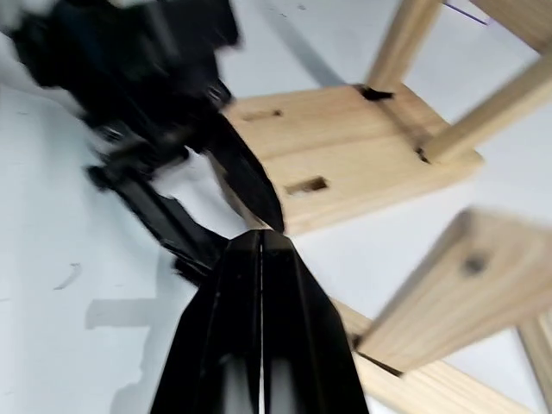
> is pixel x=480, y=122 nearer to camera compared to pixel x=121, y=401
No.
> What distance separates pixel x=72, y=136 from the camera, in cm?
22cm.
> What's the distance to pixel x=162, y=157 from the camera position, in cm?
14cm.
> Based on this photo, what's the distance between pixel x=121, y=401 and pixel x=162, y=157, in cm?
13cm.
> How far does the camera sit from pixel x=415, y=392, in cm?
15cm.
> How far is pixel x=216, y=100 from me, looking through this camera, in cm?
14cm.
